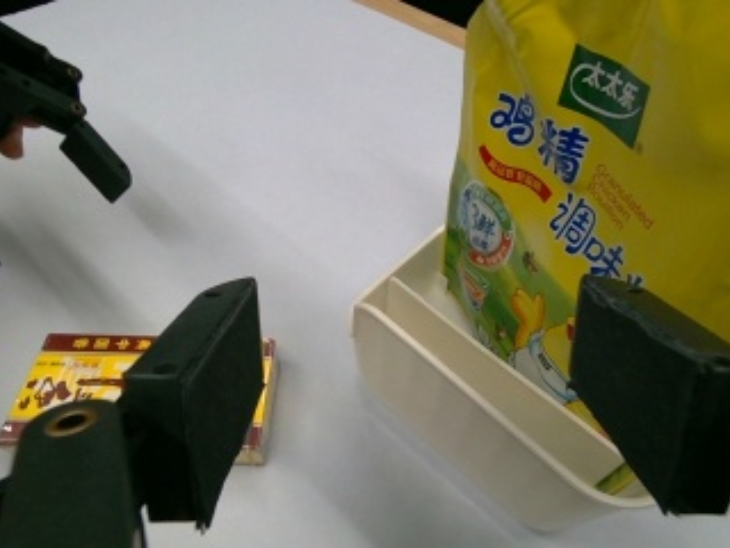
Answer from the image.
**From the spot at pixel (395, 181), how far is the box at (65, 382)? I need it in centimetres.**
25.1cm

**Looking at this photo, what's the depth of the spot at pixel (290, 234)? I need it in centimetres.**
34.3cm

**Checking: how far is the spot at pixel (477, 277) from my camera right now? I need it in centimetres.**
24.1cm

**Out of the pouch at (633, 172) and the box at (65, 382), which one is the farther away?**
The box

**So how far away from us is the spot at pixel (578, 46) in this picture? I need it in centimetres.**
14.8cm

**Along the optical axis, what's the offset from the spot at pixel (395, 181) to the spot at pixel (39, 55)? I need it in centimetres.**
-12.6cm

